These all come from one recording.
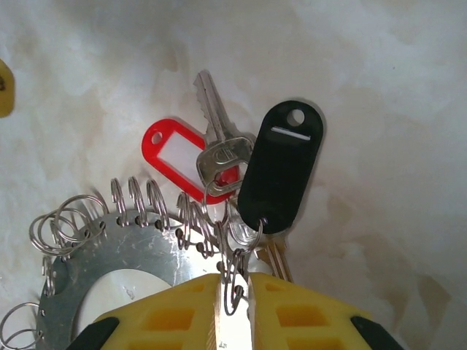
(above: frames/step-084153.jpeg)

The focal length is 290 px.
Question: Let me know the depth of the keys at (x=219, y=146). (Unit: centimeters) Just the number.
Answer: 11.6

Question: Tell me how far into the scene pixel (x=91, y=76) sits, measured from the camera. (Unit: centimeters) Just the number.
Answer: 15.1

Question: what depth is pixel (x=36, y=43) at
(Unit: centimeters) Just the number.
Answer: 17.3

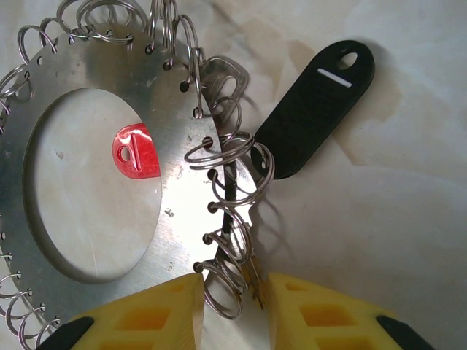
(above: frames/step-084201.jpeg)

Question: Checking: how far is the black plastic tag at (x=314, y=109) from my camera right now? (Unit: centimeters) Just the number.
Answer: 9.0

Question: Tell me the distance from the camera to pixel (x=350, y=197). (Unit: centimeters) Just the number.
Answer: 9.0

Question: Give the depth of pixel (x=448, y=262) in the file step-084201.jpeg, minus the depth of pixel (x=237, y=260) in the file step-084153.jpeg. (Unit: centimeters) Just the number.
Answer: -3.1

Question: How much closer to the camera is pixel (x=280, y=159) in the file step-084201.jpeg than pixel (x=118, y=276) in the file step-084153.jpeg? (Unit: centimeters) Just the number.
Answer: 4.5

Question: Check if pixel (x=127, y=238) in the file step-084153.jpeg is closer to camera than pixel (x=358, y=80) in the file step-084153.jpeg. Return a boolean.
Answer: false

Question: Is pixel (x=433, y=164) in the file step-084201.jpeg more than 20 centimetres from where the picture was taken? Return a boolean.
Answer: false

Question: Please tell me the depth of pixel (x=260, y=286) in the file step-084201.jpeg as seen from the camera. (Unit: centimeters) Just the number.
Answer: 10.0

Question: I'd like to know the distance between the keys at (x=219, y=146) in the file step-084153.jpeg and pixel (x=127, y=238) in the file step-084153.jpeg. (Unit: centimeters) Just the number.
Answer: 6.5

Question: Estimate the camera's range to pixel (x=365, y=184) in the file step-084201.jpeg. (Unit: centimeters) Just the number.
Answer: 8.9

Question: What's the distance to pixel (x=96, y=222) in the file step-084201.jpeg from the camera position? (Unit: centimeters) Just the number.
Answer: 13.2

